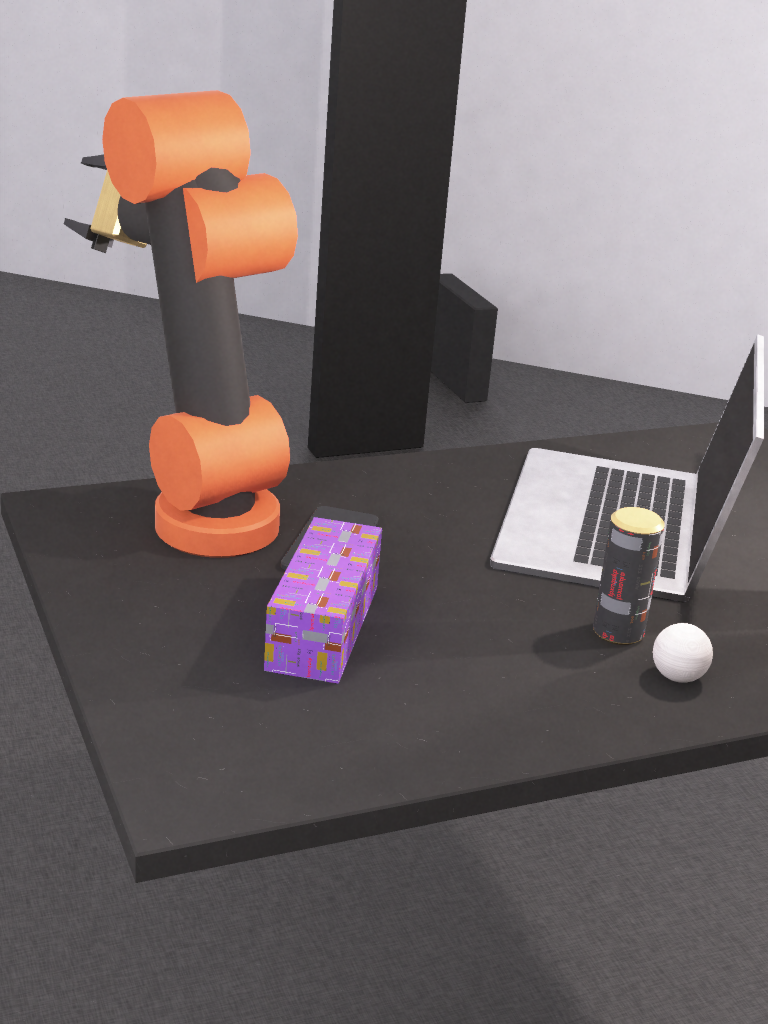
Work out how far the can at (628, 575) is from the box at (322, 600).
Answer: Approximately 0.31m.
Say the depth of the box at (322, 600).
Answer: Approximately 1.38m.
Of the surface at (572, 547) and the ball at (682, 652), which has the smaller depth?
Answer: The ball at (682, 652).
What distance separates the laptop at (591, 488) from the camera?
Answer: Approximately 1.79m.
